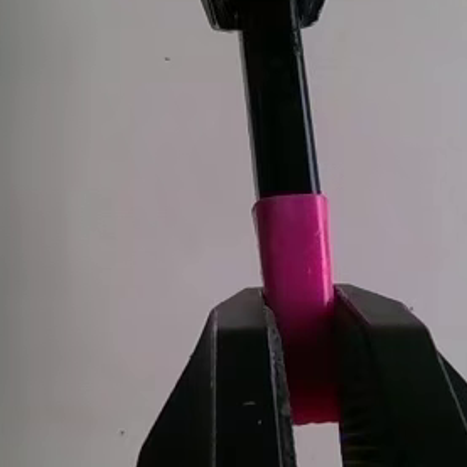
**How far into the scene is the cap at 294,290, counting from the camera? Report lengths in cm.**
around 9.1 cm

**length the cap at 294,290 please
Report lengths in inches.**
around 1.2 in

